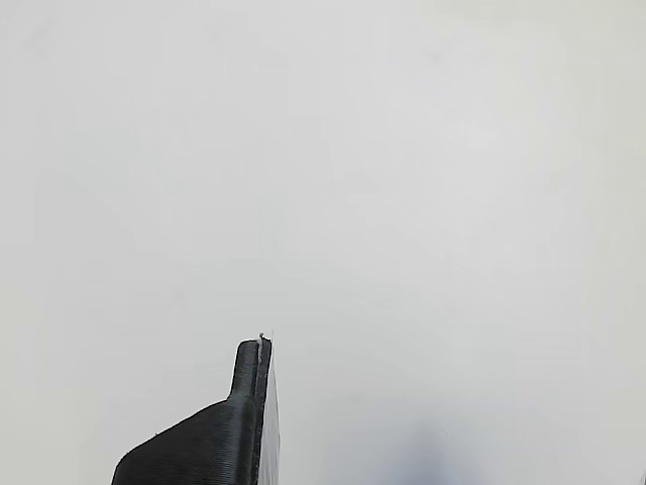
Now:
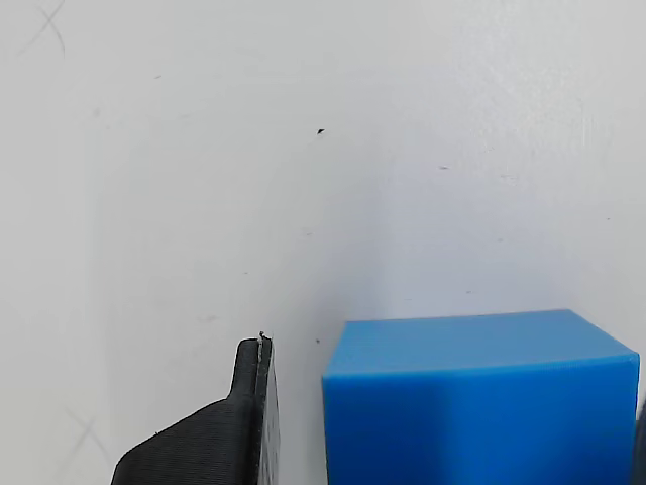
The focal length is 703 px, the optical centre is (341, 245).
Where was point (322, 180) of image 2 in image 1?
[346, 426]
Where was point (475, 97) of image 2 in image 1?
[439, 386]
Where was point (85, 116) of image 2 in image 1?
[201, 365]
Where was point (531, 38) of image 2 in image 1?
[476, 352]
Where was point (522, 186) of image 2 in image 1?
[459, 438]
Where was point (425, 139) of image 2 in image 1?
[407, 409]
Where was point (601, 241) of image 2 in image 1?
[503, 470]
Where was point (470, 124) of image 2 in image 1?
[434, 402]
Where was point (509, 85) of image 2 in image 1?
[459, 380]
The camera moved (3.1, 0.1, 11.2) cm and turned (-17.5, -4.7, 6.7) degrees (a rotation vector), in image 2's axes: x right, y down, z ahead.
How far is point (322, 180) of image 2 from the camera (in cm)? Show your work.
Match in image 1: (346, 426)
Lens distortion: too large to triangulate
Depth by eye ~ 15.2 cm
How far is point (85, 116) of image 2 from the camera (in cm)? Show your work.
Match in image 1: (201, 365)
Lens distortion: too large to triangulate
Depth by eye ~ 15.5 cm
